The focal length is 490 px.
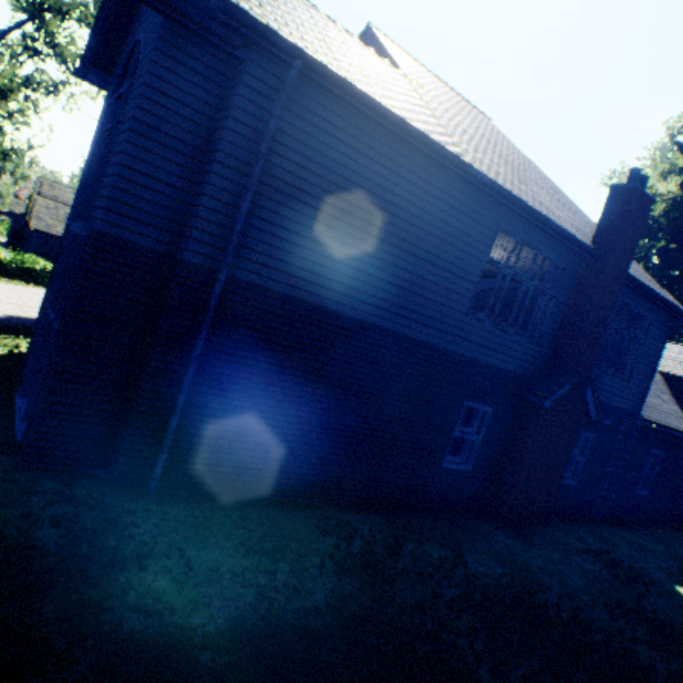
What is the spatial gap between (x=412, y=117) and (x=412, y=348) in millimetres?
4350

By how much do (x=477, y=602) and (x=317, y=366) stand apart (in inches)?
176

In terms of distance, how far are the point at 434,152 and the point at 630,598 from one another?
9748 mm

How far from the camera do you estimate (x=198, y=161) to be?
723 centimetres

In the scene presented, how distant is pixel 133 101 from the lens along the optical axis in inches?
267

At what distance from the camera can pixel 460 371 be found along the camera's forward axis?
1103cm

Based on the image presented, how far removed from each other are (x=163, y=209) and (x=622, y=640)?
10172 mm

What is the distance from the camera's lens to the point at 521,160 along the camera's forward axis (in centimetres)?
1498

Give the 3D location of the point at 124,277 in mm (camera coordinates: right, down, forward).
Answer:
(-3233, -955, 7017)

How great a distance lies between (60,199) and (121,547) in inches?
1858

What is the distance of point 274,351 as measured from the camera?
8.19 m

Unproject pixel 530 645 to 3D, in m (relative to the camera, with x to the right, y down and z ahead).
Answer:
(2.70, 4.37, 7.50)

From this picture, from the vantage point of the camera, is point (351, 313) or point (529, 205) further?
point (529, 205)

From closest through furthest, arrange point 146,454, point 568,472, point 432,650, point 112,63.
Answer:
point 432,650, point 146,454, point 112,63, point 568,472

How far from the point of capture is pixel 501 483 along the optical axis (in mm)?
12476

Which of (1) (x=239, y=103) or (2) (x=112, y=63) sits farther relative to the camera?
(2) (x=112, y=63)

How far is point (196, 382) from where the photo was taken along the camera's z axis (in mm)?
7508

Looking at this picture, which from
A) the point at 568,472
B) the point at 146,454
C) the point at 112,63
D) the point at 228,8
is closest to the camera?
the point at 228,8

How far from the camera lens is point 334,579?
23.0 ft

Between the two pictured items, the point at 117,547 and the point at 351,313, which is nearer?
the point at 117,547

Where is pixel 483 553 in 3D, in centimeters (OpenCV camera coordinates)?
(266, 402, 974)

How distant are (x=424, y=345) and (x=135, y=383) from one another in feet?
18.6

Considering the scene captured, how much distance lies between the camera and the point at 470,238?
33.5 ft
